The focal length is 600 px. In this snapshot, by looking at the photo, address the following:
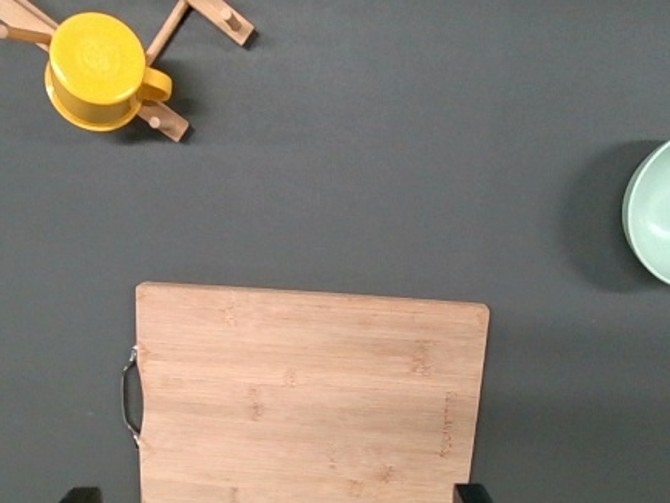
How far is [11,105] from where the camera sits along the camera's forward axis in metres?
0.55

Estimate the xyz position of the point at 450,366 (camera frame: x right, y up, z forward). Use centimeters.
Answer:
(10.7, -10.8, 55.7)

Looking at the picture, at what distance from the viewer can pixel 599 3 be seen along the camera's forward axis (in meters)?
0.52

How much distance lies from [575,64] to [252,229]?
0.32 metres

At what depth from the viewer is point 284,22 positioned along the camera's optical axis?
0.53m

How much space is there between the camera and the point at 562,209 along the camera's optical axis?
1.792ft

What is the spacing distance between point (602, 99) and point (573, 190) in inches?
3.15

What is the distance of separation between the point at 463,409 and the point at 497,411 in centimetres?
3.8

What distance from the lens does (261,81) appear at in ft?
1.77

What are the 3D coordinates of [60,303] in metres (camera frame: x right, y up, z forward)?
(-0.269, -0.051, 0.576)

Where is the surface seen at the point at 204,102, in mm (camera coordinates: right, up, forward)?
(-117, 133, 544)

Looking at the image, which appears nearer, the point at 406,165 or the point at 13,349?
the point at 406,165

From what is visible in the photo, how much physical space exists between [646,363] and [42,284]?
1.918 ft

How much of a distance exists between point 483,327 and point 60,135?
0.43 m

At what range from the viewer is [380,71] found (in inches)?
21.07

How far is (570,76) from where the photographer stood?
530 millimetres

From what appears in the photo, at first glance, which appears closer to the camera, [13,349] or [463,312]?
[463,312]

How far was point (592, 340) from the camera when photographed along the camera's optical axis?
562mm

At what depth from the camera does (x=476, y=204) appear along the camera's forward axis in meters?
0.55

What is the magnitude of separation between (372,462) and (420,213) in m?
0.24

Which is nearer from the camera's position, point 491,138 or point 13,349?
point 491,138
